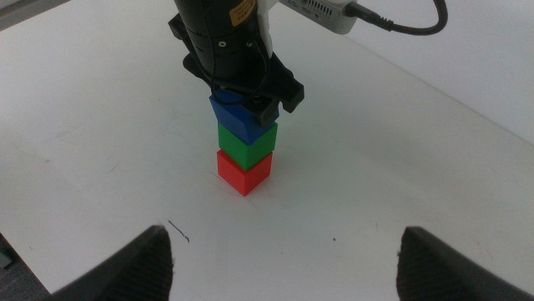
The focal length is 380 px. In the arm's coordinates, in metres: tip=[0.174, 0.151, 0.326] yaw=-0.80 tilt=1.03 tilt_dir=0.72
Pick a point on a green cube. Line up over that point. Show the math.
Green cube: pixel (245, 154)
Where the gripper would land: below the image
Error right in the image ≈ -0.014 m
Error up in the image ≈ 0.211 m
Image right, in the arm's axes = (cos(yaw), sin(yaw)) = (cos(-0.80), sin(-0.80)) = (0.697, -0.717)
Image up, in the arm's axes = (-sin(yaw), cos(yaw)) = (0.717, 0.697)
Move = error right × image right + error up × image up = -0.014 × (0.697, -0.717) + 0.211 × (0.717, 0.697) = (0.142, 0.157) m
New position = tip + move = (0.174, 0.151) + (0.142, 0.157) = (0.316, 0.308) m
Length of the move = √(0.142² + 0.157²) = 0.212 m
Lined up to begin with (within 0.02 m)? 0.212 ≥ 0.02, so no
